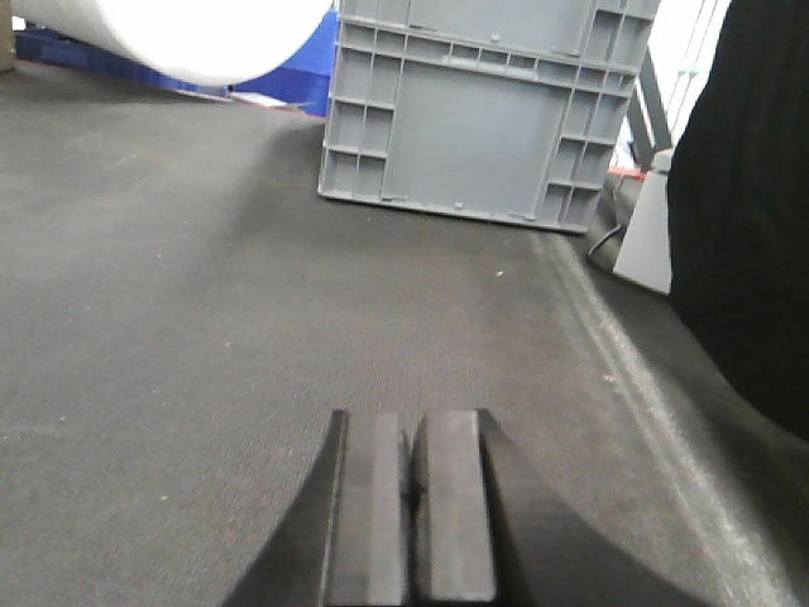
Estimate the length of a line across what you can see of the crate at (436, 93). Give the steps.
Actual size ≈ 40.6 cm
Edges: (331, 80), (623, 117)
Size in the image = √((623 − 331)² + (117 − 80)²) = 294 px
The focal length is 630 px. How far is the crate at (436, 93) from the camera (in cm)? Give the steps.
Distance from the camera = focal length × actual size ÷ size in the image = 630 × 40.6 ÷ 294 = 87.0 cm
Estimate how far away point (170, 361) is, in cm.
46.2
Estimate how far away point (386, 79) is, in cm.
84.3
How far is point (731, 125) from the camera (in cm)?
46.4
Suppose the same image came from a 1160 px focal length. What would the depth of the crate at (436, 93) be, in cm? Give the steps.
Distance from the camera = focal length × actual size ÷ size in the image = 1160 × 40.6 ÷ 294 = 160.2 cm
